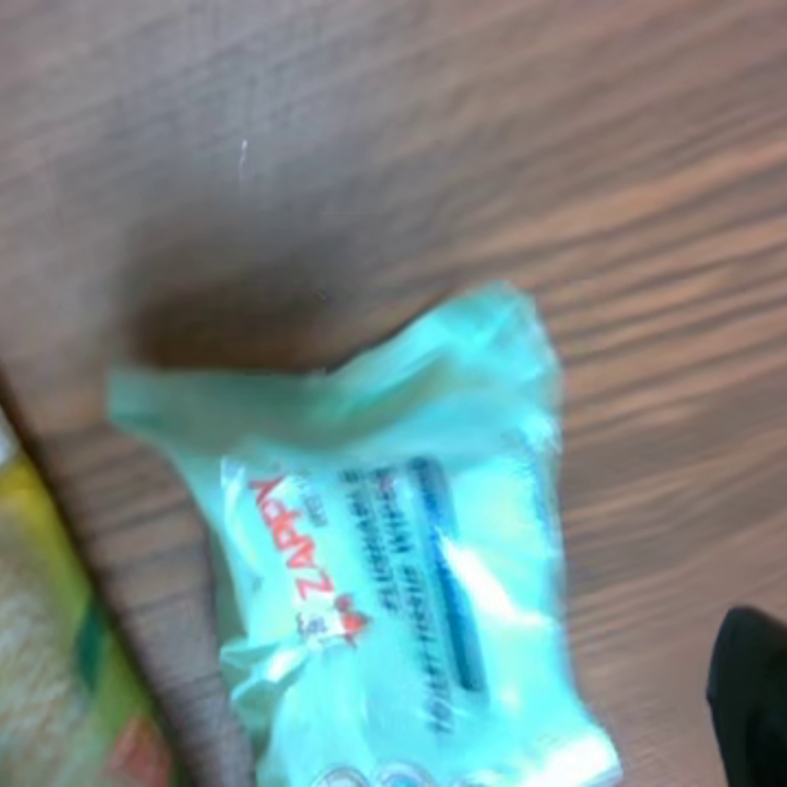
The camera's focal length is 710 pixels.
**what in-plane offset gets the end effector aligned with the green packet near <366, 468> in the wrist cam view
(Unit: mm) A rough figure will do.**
7 to the right and 11 up

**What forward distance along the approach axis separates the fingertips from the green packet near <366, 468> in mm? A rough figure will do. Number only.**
27

